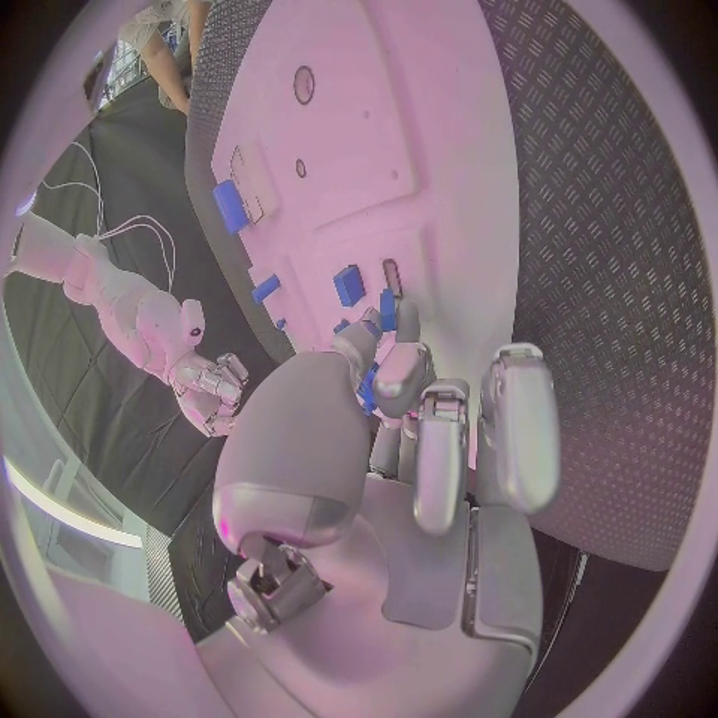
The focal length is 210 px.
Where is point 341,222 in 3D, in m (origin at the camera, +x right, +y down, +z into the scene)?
(-0.015, -0.084, 0.139)

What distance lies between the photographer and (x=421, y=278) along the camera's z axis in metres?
0.119

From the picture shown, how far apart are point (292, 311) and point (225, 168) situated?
216 mm

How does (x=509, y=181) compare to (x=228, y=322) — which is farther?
(x=228, y=322)

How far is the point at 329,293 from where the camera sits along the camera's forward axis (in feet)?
0.648

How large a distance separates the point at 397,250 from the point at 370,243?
21 mm

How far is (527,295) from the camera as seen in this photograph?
9.0cm

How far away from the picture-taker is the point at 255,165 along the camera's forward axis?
0.483 feet

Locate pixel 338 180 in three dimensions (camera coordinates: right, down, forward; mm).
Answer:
(-15, -96, 114)

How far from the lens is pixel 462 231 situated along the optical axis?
9.2 cm

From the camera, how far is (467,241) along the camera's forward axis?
94 millimetres

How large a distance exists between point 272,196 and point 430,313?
177mm

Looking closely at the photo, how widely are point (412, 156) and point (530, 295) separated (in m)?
0.089

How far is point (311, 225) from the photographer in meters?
0.155

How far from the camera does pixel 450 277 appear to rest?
0.366ft

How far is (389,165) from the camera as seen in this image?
9.0 centimetres

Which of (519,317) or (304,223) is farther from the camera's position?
(304,223)

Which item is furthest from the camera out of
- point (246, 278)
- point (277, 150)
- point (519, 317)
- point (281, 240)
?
point (246, 278)

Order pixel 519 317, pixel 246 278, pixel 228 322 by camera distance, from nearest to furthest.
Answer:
pixel 519 317
pixel 246 278
pixel 228 322

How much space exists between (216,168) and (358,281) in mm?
333

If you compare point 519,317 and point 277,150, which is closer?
point 519,317

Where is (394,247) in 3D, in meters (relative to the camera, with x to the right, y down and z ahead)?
(0.020, -0.057, 0.119)

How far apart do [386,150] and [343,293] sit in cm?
8.4
